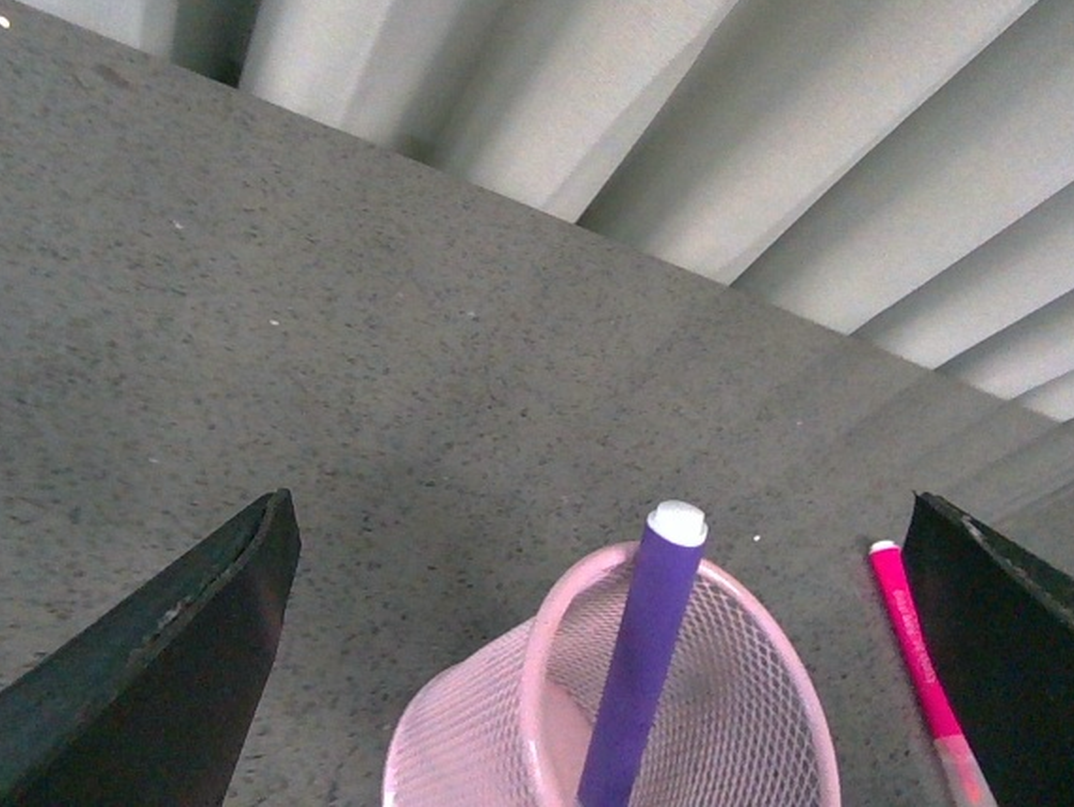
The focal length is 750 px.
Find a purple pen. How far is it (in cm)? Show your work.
Location: (666, 562)
Edges: (615, 649), (667, 664)
Span in the image = √((667 - 615)² + (664 - 649)²) = 54 px
Actual span ≈ 1.3 cm
Distance from the camera = focal length · actual span / span in the image = 750 · 1.3 / 54 = 18.1 cm
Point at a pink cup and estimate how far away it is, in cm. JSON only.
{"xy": [494, 736], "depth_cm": 16.4}
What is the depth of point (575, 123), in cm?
40.8
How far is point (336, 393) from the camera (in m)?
0.30
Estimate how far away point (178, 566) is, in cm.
8.2
